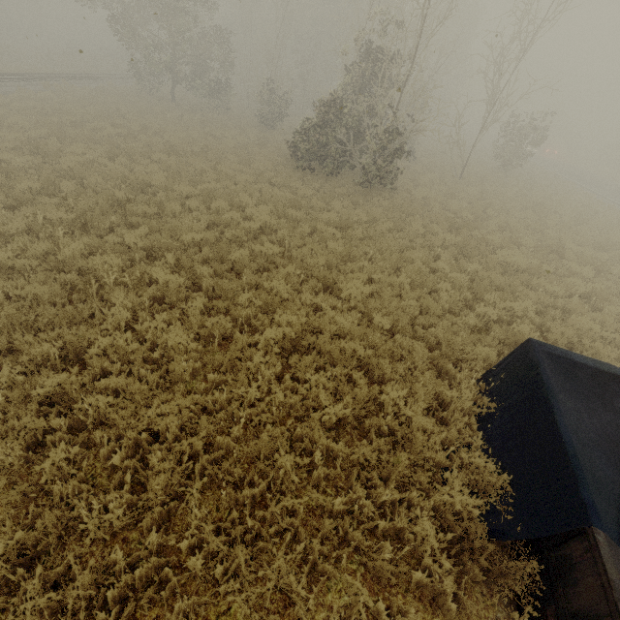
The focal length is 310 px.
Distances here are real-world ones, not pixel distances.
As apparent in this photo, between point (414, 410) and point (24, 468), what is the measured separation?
555cm

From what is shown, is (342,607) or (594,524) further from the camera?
(342,607)

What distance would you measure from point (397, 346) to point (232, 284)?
13.1ft

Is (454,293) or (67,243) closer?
(67,243)

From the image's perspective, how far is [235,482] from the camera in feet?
13.7

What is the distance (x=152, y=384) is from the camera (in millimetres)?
5074

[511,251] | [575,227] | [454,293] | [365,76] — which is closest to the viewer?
[454,293]

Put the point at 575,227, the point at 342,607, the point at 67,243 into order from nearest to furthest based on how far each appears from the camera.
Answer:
the point at 342,607
the point at 67,243
the point at 575,227

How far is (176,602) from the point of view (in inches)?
129

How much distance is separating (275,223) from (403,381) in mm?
6609

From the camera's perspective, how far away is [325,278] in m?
8.09

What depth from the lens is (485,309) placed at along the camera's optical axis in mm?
8062

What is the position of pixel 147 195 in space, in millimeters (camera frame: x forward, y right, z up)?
(11227, -5876, 4157)

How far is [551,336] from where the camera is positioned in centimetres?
761

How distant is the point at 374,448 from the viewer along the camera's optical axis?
477 centimetres

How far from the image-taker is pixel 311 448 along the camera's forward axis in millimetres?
4617

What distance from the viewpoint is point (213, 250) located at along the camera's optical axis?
26.7 feet

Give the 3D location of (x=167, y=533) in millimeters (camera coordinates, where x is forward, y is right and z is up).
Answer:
(3723, -1716, -2681)

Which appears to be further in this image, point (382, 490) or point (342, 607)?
point (382, 490)

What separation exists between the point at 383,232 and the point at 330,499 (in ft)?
31.0

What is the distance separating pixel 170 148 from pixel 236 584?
18.3m

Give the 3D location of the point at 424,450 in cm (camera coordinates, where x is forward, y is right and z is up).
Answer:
(450, 166, -204)
